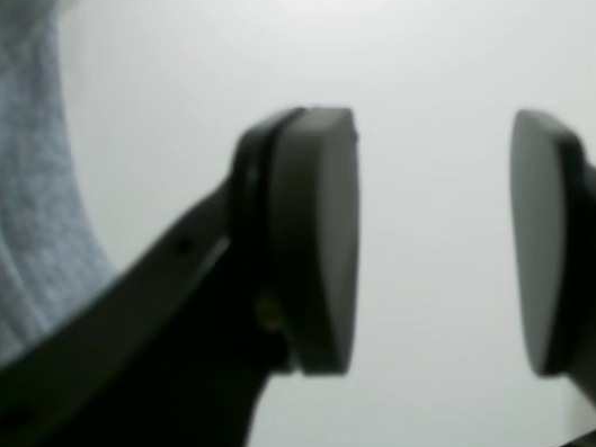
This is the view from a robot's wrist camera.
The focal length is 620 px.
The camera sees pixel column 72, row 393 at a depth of 6.5cm.
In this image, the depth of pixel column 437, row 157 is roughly 27.8cm.
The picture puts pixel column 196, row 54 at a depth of 22.5cm.
